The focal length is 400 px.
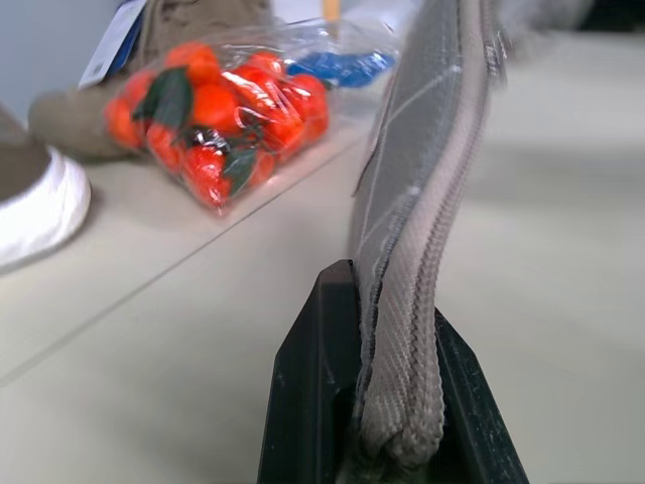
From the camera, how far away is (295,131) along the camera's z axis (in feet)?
0.993

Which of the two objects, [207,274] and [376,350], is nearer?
[376,350]

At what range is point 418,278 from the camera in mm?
63

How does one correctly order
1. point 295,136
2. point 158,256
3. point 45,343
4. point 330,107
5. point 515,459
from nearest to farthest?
1. point 515,459
2. point 45,343
3. point 158,256
4. point 295,136
5. point 330,107

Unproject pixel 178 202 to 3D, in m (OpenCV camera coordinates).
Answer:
(-0.108, -0.031, 0.298)

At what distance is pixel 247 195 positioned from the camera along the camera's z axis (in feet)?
0.968

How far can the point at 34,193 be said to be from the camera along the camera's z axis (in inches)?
9.88

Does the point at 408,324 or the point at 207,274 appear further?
the point at 207,274

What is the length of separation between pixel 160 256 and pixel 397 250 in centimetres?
21.8

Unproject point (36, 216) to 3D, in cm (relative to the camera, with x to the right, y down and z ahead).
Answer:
(-18.1, -1.7, 24.9)

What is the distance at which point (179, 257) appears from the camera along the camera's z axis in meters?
0.248

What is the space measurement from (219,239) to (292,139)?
0.324ft

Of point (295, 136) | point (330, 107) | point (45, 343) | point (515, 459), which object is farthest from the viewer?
point (330, 107)

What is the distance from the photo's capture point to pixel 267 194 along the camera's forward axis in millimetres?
294

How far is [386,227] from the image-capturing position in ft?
0.231

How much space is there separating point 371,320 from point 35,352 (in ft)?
0.686

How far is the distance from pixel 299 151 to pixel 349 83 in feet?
0.263

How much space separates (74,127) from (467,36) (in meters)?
0.340

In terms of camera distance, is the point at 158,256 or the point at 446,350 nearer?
the point at 446,350

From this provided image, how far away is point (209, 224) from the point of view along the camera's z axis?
0.272 metres

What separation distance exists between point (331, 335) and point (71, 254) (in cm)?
25.8

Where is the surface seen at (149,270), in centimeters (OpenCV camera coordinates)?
(-10.5, 1.7, 24.2)

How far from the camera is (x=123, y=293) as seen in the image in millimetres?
227
